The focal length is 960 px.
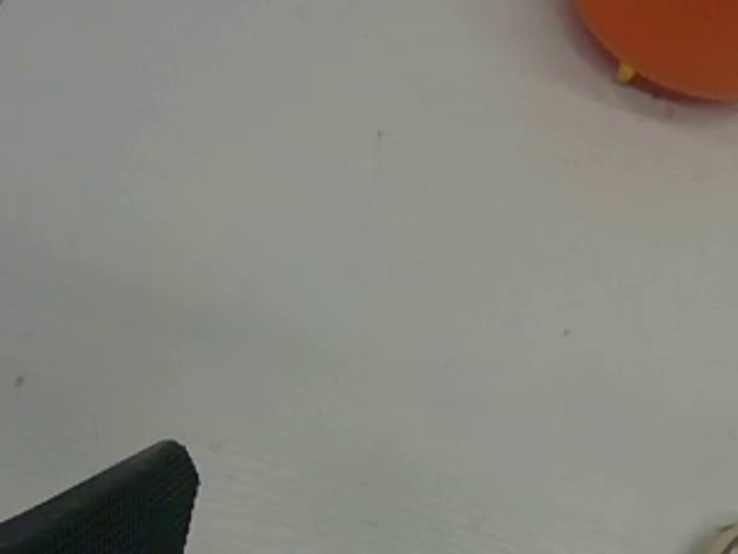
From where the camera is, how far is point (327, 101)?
1.476ft

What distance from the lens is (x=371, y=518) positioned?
0.376 metres

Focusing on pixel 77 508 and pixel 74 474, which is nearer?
pixel 77 508

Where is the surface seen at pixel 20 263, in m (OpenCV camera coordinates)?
(-0.138, -0.004, 0.412)

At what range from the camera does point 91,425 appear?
0.387 metres

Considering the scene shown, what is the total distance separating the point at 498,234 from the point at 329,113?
94 millimetres

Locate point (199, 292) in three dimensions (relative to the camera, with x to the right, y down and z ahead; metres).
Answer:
(-0.068, 0.007, 0.410)

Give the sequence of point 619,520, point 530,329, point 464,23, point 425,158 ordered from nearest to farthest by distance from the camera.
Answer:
point 619,520 < point 530,329 < point 425,158 < point 464,23

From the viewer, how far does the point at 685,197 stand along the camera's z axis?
0.441m

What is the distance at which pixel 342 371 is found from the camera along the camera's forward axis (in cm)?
40.0

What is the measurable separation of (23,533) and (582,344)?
1.068 ft

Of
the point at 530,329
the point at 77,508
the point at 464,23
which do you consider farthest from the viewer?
the point at 464,23

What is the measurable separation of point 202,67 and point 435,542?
0.773 feet

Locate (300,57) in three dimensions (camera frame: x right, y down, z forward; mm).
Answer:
(-29, -100, 458)

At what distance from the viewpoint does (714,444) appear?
0.394 metres

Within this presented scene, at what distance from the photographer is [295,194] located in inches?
16.95

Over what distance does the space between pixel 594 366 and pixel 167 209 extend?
0.635ft

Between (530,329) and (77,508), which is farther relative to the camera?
(530,329)

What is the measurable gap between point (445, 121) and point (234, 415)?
0.544ft

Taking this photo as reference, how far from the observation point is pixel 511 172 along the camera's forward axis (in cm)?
44.0

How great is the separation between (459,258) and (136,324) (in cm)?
13.7

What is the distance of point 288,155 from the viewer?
438mm

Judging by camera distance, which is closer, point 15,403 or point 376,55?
point 15,403
